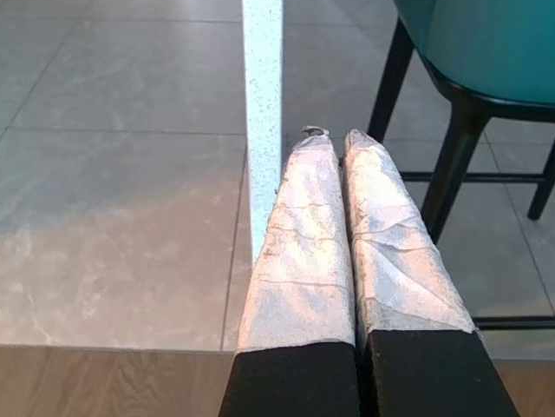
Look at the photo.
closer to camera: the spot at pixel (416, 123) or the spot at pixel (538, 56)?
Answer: spot at pixel (538, 56)
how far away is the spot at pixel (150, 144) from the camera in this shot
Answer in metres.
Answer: 1.4
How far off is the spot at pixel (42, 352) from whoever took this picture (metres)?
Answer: 1.0
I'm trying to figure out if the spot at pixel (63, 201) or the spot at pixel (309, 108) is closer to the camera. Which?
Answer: spot at pixel (63, 201)
